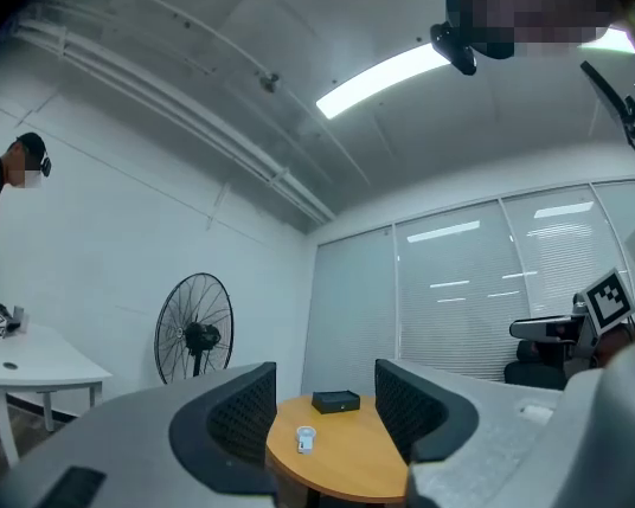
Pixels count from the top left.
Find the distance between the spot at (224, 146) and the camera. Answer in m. 1.62 m
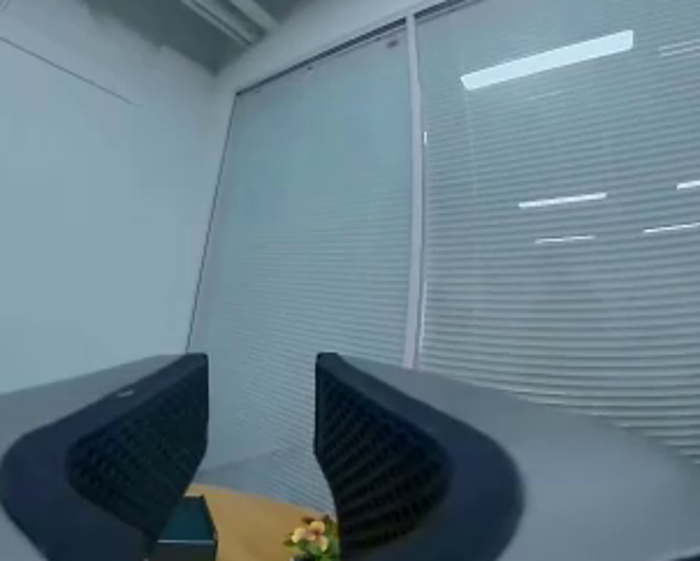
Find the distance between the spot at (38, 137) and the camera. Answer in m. 1.10 m
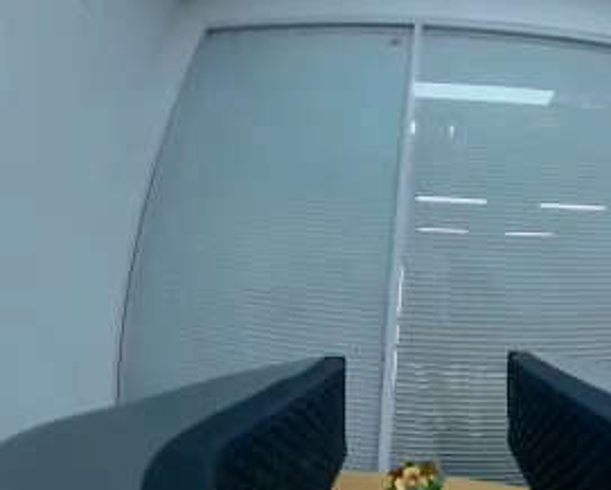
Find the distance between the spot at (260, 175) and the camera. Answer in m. 1.40 m
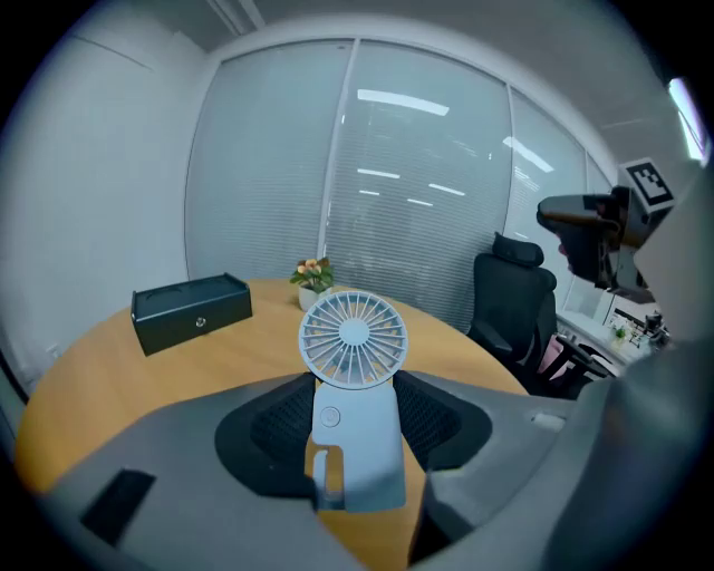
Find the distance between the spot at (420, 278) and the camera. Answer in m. 0.96 m
